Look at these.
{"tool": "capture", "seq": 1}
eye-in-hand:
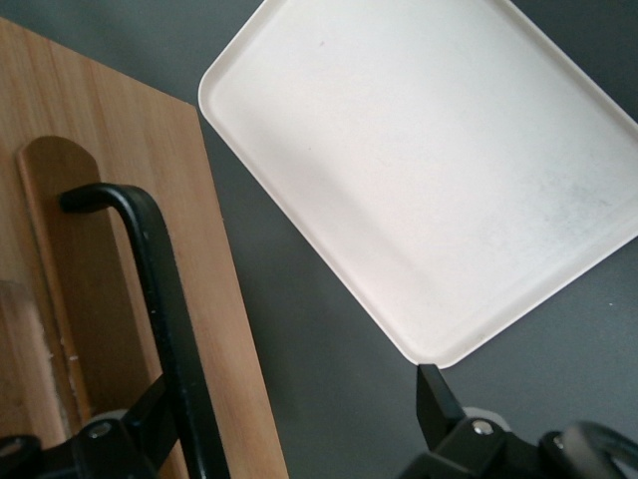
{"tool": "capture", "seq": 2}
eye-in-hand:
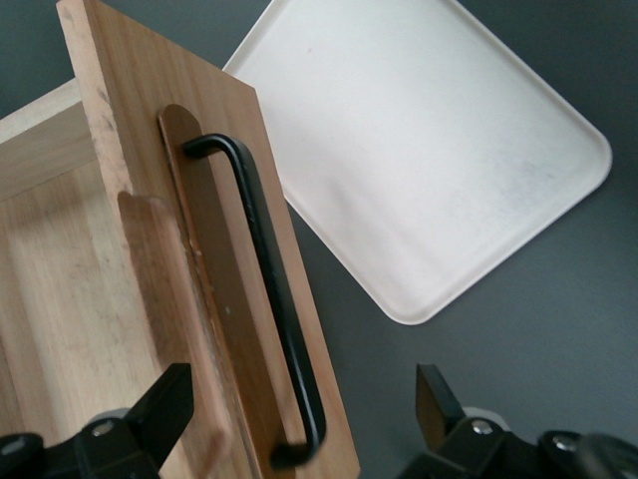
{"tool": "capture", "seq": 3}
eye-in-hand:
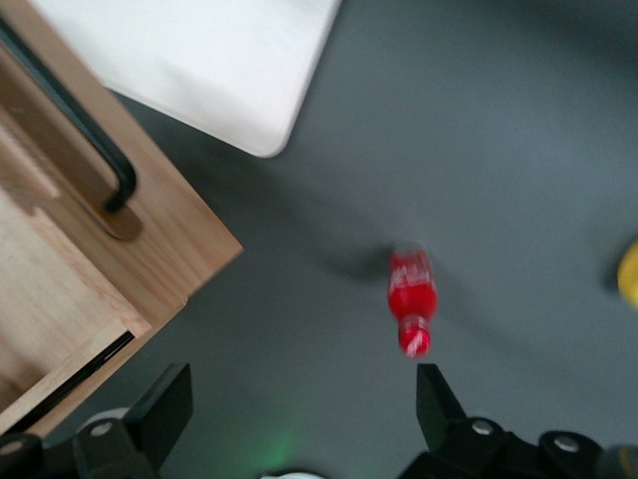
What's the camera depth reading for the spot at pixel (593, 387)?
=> 529 millimetres.
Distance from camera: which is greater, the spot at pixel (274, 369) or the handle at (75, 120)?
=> The spot at pixel (274, 369).
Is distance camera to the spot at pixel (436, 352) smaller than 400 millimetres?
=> No.
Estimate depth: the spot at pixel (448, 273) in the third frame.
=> 510 millimetres.
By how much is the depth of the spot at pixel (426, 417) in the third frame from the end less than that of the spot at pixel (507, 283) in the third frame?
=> 375 millimetres.
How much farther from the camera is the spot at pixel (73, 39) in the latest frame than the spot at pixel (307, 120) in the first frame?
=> 104 millimetres.
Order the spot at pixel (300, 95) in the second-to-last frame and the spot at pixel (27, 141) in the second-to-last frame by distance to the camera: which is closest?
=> The spot at pixel (27, 141) in the second-to-last frame.
